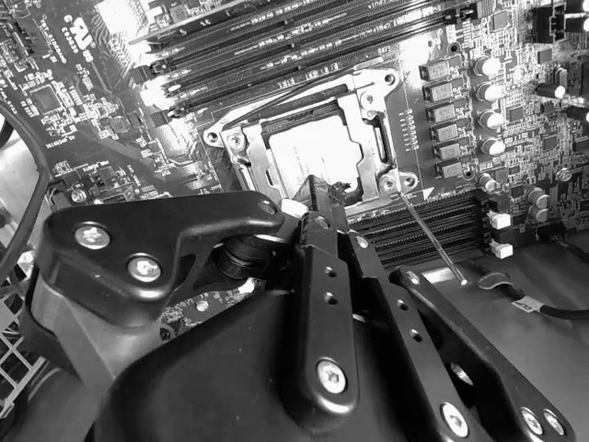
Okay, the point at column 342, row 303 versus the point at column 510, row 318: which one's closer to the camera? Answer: point at column 342, row 303
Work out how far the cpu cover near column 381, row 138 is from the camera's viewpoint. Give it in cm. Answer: 18.7
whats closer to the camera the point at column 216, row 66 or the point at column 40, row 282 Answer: point at column 40, row 282
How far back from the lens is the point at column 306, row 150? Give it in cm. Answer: 18.7
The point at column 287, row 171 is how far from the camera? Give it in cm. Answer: 19.2
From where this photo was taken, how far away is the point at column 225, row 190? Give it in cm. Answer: 20.6
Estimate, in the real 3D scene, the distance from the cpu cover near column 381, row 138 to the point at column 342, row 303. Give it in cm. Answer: 12.5
